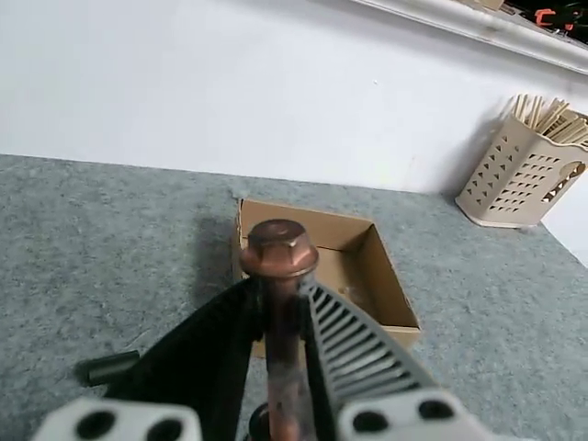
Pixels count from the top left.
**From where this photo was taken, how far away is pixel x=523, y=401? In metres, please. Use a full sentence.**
Pixel x=523, y=401 appears at a camera distance of 0.397 m.

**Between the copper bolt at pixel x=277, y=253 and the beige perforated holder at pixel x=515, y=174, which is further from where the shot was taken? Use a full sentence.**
Seen from the camera, of the beige perforated holder at pixel x=515, y=174 and the copper bolt at pixel x=277, y=253 the further one is the beige perforated holder.

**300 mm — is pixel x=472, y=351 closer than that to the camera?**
no

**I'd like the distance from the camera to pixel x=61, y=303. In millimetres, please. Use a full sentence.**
The distance from the camera to pixel x=61, y=303 is 330 mm.

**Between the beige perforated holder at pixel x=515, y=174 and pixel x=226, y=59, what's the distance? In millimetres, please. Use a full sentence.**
A string stretched from the beige perforated holder at pixel x=515, y=174 to pixel x=226, y=59 would measure 418 mm.

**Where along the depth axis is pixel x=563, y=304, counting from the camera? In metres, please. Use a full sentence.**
Pixel x=563, y=304 is at a depth of 0.542 m.

